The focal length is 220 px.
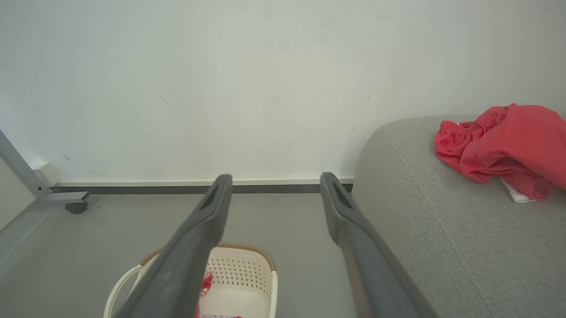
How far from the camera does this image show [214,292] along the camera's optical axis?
0.53 m

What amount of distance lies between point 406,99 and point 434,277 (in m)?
0.49

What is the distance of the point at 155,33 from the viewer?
1.859ft

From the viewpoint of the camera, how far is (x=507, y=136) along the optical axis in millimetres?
253

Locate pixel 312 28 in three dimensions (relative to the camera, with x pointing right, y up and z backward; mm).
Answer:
(70, 308, -538)

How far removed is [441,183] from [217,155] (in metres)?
0.62

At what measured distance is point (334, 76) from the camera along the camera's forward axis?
58.8cm

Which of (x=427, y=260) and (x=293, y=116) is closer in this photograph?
(x=427, y=260)

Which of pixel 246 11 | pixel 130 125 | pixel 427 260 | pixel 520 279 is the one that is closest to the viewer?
pixel 520 279

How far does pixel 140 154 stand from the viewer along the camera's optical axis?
758mm

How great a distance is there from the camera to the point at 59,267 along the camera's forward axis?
609 millimetres

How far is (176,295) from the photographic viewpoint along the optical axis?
0.06 meters

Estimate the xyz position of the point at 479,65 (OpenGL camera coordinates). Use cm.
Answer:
(48.9, 23.3, -54.2)

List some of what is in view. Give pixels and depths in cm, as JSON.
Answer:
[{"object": "seat", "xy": [446, 234], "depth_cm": 26.8}, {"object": "basket", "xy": [238, 284], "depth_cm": 52.9}, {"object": "red garment", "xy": [505, 145], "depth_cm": 24.6}]

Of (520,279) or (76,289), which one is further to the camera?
(76,289)

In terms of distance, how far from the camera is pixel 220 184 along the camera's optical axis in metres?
0.11

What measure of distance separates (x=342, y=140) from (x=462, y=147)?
362mm

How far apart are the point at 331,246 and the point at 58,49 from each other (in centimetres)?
93.5
